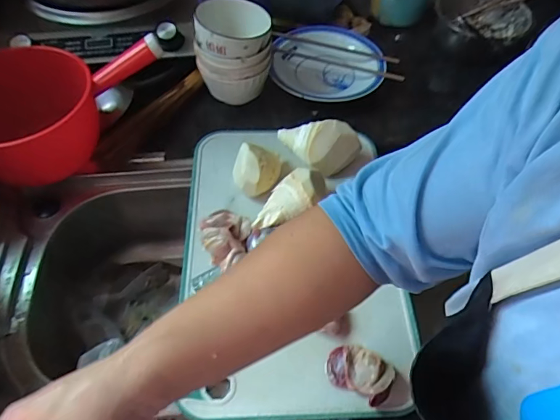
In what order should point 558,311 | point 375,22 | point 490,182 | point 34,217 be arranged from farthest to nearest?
point 375,22, point 34,217, point 490,182, point 558,311

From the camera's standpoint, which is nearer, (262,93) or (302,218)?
(302,218)

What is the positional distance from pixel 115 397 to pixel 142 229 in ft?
1.575

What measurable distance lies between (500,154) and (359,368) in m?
0.306

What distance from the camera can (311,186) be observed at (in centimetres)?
50.9

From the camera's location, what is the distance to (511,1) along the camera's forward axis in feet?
2.588

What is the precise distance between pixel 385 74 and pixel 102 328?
59.0cm

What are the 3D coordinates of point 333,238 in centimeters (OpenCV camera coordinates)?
(3.9, 2.1, 30.3)

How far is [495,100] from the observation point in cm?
23.6

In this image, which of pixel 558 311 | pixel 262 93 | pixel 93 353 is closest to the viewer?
pixel 558 311

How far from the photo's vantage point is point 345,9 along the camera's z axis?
0.811 meters

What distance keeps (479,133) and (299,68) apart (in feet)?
1.788

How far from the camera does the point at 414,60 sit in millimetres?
759

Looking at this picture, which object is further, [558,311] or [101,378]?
[101,378]

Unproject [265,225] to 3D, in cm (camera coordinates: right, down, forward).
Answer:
(-1.8, 2.0, 52.3)

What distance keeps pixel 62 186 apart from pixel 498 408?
60.1cm

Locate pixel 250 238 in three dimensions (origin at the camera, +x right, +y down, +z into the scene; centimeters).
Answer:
(-3.6, 3.5, 51.1)

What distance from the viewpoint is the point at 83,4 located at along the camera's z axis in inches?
26.64

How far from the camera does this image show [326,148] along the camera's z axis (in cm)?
57.3

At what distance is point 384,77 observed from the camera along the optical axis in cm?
69.2

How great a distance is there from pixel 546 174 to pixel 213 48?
1.621 ft

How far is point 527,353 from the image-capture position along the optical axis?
0.682ft

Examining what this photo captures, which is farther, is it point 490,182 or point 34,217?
point 34,217
